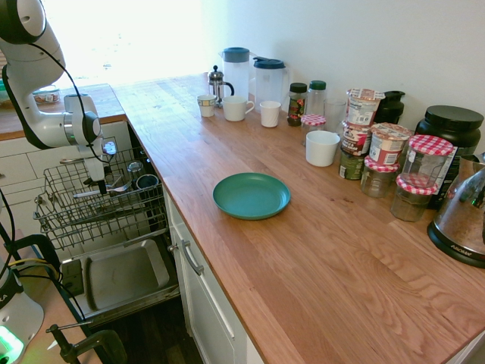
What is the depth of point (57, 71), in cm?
66.1
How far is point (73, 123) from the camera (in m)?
0.807
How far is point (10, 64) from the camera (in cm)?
63.0
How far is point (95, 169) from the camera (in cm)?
91.7
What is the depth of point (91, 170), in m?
0.914
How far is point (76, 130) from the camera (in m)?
0.810
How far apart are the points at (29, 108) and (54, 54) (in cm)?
19.1
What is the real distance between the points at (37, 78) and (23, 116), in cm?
15.8
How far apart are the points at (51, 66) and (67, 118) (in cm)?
19.6
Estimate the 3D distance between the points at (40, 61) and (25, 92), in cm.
11.6
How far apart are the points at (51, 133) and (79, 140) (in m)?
0.068
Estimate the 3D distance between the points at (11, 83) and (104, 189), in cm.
46.0
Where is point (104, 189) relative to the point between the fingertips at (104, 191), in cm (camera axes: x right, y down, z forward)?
0.9, -0.9, -1.4
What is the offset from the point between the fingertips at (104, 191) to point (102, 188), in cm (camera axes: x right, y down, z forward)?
0.4, -1.2, -2.0
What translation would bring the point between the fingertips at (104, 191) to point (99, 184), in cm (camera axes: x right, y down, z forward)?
0.0, -2.5, -3.4
